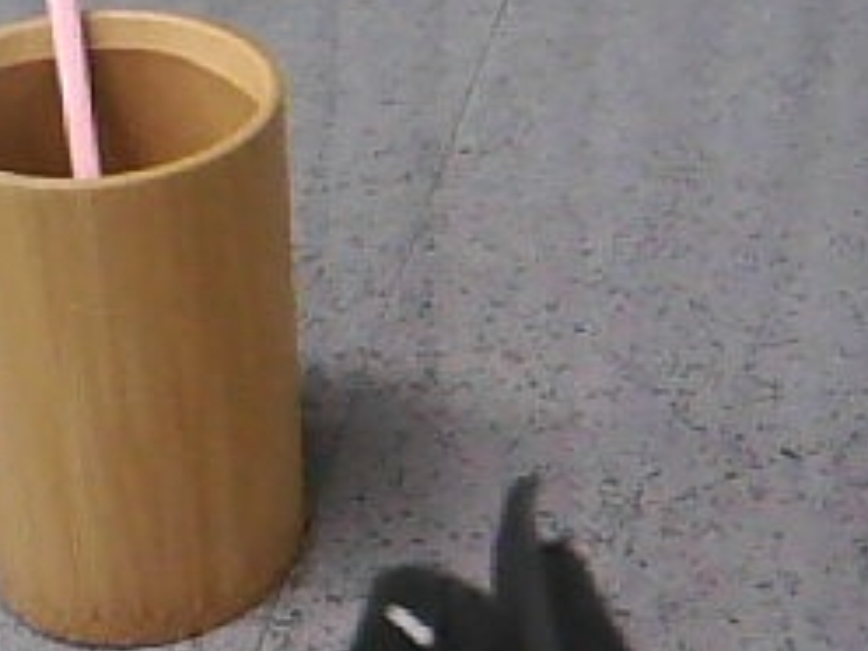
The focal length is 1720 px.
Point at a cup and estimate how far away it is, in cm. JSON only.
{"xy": [117, 306], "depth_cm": 35.5}
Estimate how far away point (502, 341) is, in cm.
51.6
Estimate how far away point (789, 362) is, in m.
0.506
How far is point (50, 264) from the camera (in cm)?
34.9
